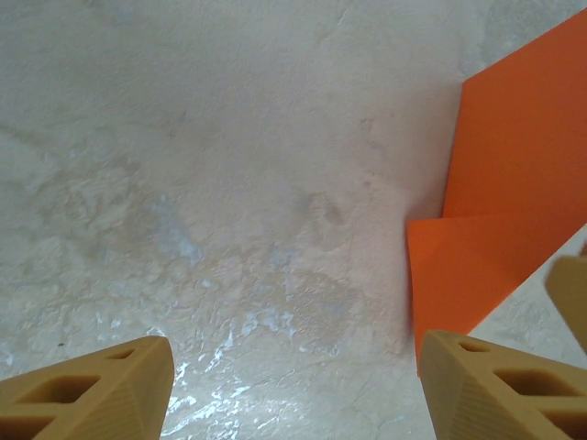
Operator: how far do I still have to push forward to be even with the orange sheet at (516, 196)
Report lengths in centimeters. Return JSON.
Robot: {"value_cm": 9.8}
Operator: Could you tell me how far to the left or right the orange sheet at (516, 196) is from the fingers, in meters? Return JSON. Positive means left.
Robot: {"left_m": -0.114}
